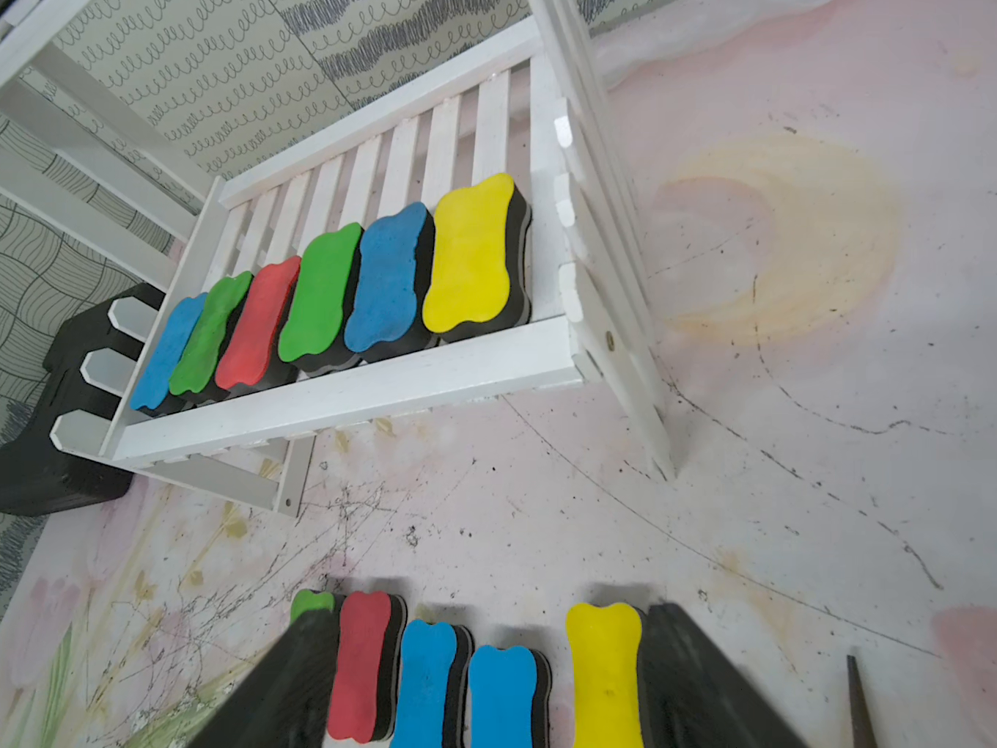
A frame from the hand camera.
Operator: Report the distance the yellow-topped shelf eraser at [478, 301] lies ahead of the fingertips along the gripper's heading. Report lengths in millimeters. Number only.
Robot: 111
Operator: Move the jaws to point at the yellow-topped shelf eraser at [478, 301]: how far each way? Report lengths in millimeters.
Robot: 3 to the left and 21 up
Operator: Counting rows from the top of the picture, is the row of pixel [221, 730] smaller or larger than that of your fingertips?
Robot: larger
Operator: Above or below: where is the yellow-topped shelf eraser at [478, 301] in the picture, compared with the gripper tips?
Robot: above
